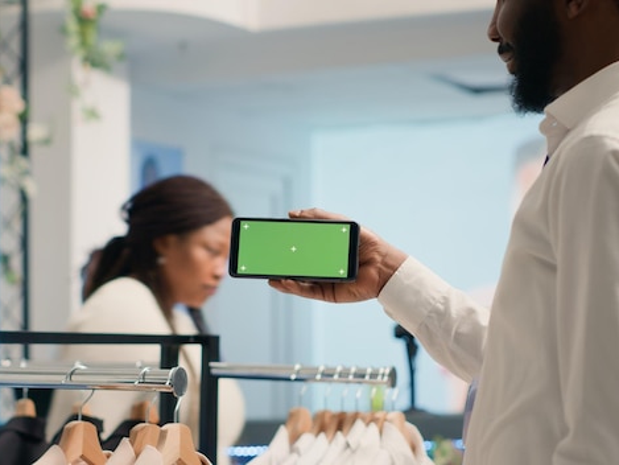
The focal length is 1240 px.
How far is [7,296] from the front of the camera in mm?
5908

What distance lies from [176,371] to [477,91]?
22.0ft

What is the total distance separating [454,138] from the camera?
938 cm

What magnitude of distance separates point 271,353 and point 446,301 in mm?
7177

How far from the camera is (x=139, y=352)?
3061mm

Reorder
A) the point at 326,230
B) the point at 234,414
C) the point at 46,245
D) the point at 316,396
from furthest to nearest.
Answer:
1. the point at 316,396
2. the point at 46,245
3. the point at 234,414
4. the point at 326,230

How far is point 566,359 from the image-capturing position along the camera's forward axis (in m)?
1.17

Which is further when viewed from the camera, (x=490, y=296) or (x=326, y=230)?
(x=490, y=296)

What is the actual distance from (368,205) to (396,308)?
7.78 m

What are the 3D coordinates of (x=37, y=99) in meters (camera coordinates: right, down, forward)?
(-1.27, -0.62, 5.82)

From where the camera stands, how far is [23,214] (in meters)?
5.36

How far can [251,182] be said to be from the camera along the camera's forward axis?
8456mm

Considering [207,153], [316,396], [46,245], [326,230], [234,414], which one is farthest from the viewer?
[316,396]

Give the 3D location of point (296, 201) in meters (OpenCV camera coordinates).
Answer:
(-0.10, -0.23, 9.11)

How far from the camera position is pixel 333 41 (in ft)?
20.8

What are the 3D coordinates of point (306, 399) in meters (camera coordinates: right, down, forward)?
(-0.02, 1.21, 9.03)

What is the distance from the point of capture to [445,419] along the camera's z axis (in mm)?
3148

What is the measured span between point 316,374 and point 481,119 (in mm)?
7254

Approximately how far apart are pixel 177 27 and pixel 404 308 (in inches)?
180

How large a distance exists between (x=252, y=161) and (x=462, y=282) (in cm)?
190

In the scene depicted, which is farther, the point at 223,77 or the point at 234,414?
the point at 223,77

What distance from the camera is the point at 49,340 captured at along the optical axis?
5.41 feet

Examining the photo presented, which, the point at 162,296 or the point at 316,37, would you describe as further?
the point at 316,37
